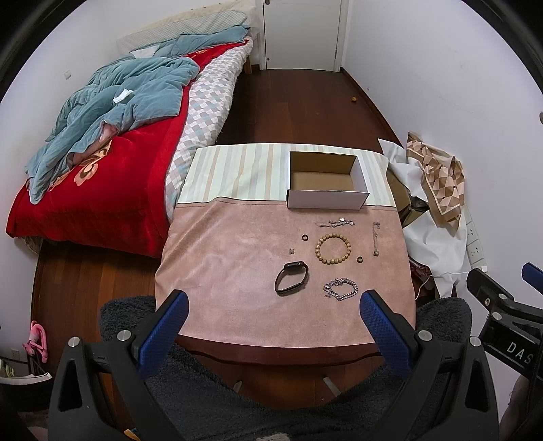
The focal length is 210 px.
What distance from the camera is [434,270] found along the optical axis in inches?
25.14

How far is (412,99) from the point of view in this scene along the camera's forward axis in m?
0.87

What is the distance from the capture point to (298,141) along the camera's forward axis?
1.22 m

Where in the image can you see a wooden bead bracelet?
(333, 248)

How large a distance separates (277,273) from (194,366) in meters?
0.25

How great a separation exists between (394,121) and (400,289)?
131.9 centimetres

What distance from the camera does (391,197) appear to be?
1.613 feet

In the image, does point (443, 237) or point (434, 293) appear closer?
point (443, 237)

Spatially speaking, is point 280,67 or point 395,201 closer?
point 395,201

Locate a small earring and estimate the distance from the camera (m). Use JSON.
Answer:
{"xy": [291, 251], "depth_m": 0.428}

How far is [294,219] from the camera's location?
1.532 ft

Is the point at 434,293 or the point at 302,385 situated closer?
the point at 302,385

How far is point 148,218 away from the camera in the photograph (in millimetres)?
518

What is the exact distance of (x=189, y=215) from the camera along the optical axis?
477mm

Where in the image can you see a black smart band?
(291, 282)

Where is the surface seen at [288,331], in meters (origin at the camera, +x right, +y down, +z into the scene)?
(0.029, 0.190, 0.359)

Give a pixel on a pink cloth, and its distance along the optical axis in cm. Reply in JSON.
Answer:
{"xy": [238, 271], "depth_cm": 41.4}

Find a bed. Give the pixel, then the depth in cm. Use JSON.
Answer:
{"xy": [112, 176], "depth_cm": 47.9}

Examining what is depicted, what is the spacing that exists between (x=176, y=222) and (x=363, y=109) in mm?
1734

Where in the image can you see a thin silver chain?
(336, 223)

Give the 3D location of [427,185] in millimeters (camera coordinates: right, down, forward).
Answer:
(746, -219, 785)

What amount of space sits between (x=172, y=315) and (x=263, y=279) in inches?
12.74

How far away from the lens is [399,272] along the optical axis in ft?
1.32
